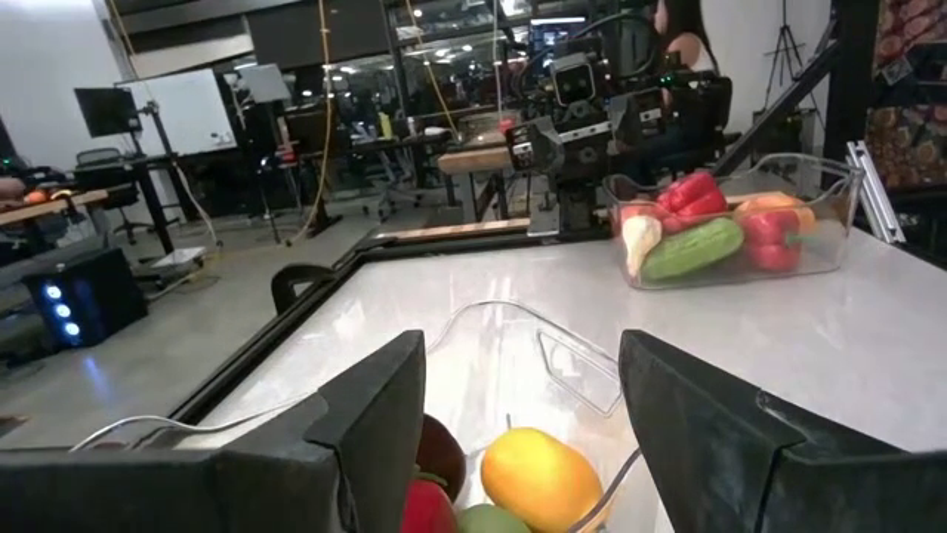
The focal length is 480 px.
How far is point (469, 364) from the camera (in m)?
0.471
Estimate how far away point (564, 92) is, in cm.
57.6
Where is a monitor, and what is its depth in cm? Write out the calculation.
Location: (107, 104)
Edge pixels: (105, 89), (111, 133)
Size in the image = √((111 − 105)² + (133 − 89)²) = 44 px
True size ≈ 28.4 cm
Depth = focal length × true size ÷ size in the image = 480 × 28.4 ÷ 44 = 309.8 cm
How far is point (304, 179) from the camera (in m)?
4.316
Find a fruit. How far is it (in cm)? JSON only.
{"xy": [537, 474], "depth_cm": 25.1}
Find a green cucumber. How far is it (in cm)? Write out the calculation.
Location: (702, 245)
Edge pixels: (684, 232), (697, 268)
Size in the image = √((697 − 684)² + (268 − 232)²) = 38 px
True size ≈ 4.3 cm
Depth = focal length × true size ÷ size in the image = 480 × 4.3 ÷ 38 = 54.3 cm
